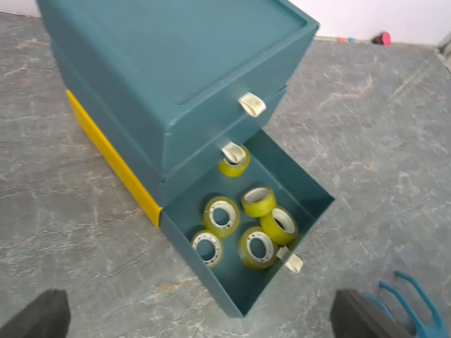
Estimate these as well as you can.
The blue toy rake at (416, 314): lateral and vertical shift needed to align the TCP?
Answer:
26.8 centimeters right, then 23.8 centimeters down.
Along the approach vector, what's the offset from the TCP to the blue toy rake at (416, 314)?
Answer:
15.5 centimeters.
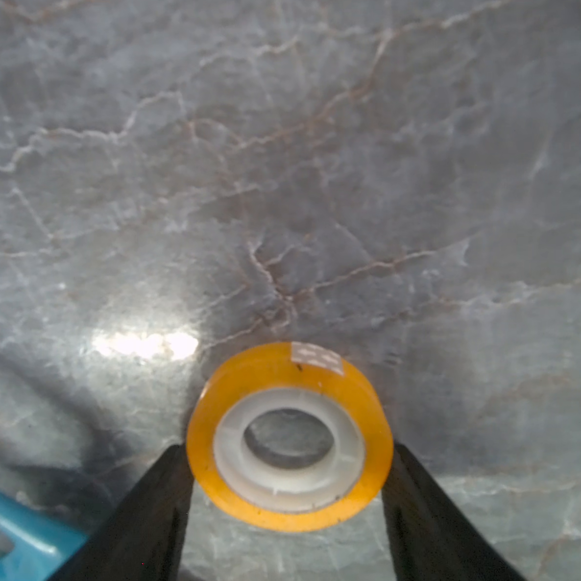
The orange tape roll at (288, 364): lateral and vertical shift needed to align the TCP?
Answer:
0.1 centimeters right, then 3.5 centimeters up.
